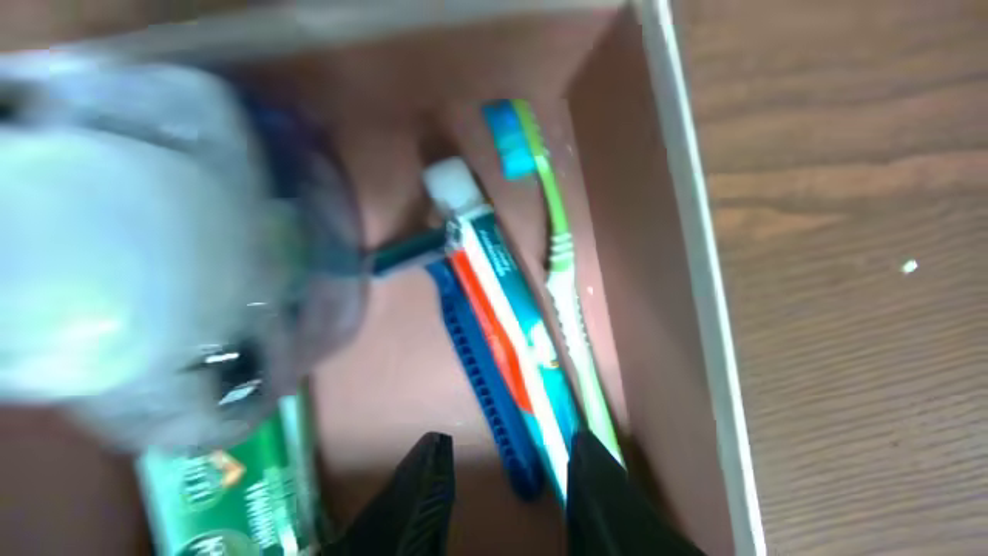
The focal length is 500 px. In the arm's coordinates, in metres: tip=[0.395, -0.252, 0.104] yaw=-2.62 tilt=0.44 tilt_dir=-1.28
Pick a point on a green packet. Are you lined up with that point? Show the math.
Green packet: pixel (232, 502)
Where the gripper would land: (467, 355)
Offset right in the image ~ -0.081 m
Offset up in the image ~ -0.046 m
Image right, in the arm's axes = (cos(yaw), sin(yaw)) = (cos(-2.62), sin(-2.62)) = (-0.867, -0.498)
Image up, in the arm's axes = (-sin(yaw), cos(yaw)) = (0.498, -0.867)
Move = offset right * image right + offset up * image up = -0.081 * (-0.867, -0.498) + (-0.046) * (0.498, -0.867) = (0.047, 0.080) m
Target = tip + move = (0.395, -0.252) + (0.047, 0.080) = (0.442, -0.172) m
Distance to move = sqrt(0.047**2 + 0.080**2) = 0.093 m
Lined up (within 0.02 m)? 0.093 >= 0.02, so no
